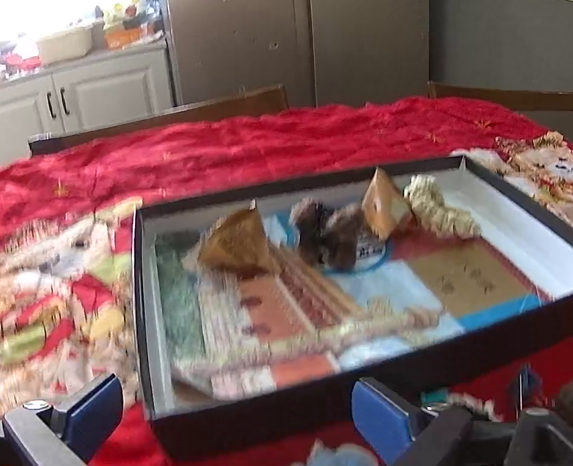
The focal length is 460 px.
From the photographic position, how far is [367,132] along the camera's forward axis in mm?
597

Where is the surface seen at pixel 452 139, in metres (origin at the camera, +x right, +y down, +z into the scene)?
(0.223, -0.128, 0.572)

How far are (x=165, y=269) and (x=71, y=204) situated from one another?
19.5 centimetres

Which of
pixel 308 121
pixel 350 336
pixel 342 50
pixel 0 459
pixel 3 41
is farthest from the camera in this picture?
pixel 3 41

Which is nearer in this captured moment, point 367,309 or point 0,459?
point 0,459

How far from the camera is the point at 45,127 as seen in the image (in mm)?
1599

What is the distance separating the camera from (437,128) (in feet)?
2.002

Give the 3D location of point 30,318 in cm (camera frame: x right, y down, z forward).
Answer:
(-18.9, 6.1, 29.3)

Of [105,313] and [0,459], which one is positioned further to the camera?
[105,313]

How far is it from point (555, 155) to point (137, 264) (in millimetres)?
540

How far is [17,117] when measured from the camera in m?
1.542

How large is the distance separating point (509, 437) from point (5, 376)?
0.289m

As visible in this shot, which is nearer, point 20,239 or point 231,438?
point 231,438

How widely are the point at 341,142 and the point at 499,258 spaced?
28.8cm

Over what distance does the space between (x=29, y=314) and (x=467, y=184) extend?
0.411 meters

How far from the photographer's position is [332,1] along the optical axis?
1364 millimetres

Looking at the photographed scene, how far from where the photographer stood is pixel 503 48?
125.8cm

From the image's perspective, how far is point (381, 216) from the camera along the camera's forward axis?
34.2cm

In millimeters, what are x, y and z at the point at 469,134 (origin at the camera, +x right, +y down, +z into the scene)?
(256, -139, 584)

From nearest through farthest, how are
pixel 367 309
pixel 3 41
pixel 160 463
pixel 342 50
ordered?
pixel 160 463
pixel 367 309
pixel 342 50
pixel 3 41

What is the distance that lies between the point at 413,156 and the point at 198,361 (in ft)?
1.233

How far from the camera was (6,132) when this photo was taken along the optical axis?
5.094 feet

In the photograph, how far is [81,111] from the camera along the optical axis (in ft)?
5.315
